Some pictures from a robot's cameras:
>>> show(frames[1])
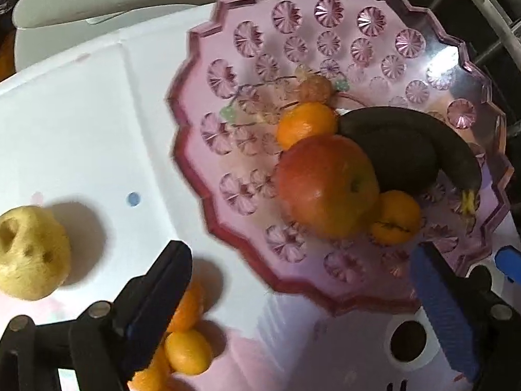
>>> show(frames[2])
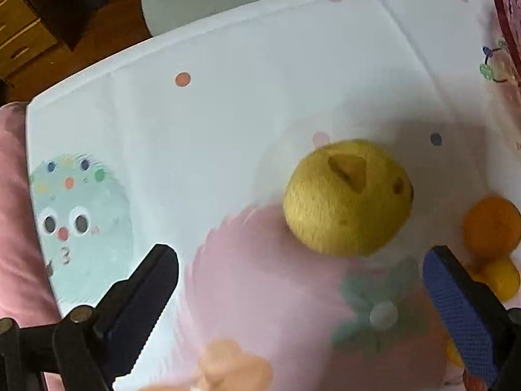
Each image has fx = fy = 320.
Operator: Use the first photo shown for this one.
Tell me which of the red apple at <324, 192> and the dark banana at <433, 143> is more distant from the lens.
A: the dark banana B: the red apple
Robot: A
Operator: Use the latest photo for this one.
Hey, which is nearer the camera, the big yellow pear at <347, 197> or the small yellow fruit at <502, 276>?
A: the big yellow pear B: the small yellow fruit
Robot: A
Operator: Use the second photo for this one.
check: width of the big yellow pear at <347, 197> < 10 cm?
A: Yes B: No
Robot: A
